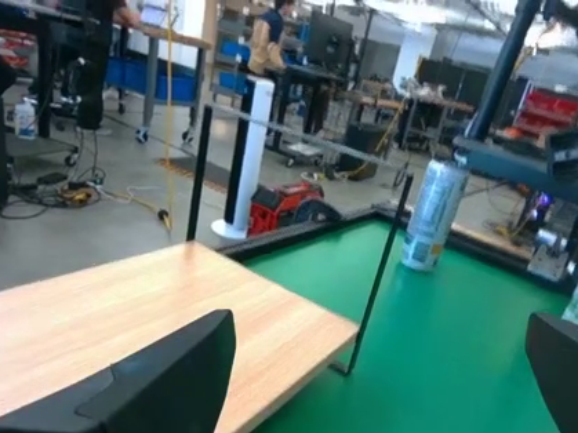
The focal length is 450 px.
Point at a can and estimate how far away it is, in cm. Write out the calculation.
Position in the image: (440, 195)
Opposite edges: (415, 269), (451, 163)
Size in the image = √((451 - 415)² + (269 - 163)²) = 112 px
Actual size ≈ 15.3 cm
Depth = focal length · actual size / size in the image = 450 · 15.3 / 112 = 61.5 cm
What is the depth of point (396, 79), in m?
4.388
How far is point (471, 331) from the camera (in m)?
0.502
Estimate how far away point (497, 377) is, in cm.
42.8
